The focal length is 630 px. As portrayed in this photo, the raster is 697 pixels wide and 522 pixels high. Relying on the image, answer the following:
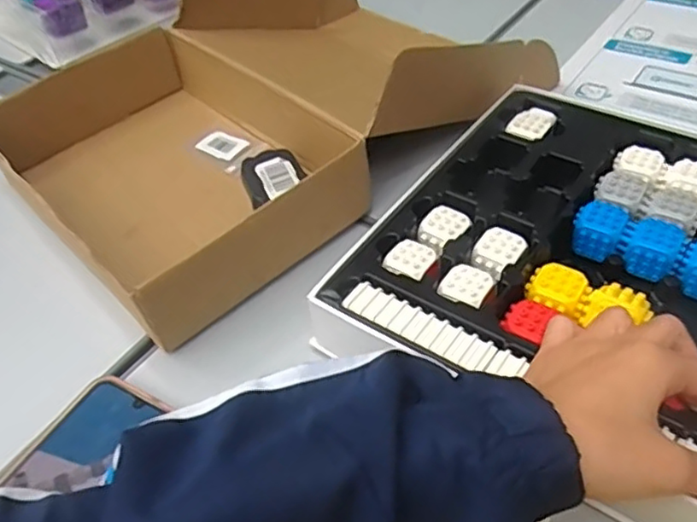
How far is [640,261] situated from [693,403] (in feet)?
0.412

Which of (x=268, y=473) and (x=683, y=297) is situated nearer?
(x=268, y=473)

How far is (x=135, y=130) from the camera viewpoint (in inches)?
24.89

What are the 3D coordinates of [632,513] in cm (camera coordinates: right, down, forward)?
(15.5, 13.8, 34.5)

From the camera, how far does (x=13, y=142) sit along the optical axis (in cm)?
58.0

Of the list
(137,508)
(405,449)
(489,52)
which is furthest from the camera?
(489,52)

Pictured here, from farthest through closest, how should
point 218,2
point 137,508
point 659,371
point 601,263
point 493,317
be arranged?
1. point 218,2
2. point 601,263
3. point 493,317
4. point 659,371
5. point 137,508

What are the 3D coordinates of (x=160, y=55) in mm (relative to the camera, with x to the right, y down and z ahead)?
(-189, -207, 631)

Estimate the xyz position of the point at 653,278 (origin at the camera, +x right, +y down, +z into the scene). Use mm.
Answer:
(208, 12, 431)

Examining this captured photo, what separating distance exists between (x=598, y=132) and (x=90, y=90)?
0.462m

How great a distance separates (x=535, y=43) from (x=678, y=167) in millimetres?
176

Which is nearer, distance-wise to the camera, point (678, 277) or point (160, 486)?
point (160, 486)

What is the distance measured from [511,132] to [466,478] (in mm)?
333

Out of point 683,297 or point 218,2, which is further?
point 218,2

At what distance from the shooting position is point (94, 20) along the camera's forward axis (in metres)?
0.759

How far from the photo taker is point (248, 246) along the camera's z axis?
0.438m

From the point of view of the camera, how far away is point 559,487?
263 mm

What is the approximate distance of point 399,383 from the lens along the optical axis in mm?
295

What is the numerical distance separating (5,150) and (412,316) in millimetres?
427

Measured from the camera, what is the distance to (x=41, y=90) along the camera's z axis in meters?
0.573

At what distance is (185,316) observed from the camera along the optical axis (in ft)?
1.420

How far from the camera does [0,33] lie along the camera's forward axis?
849mm

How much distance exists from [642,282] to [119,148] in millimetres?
486
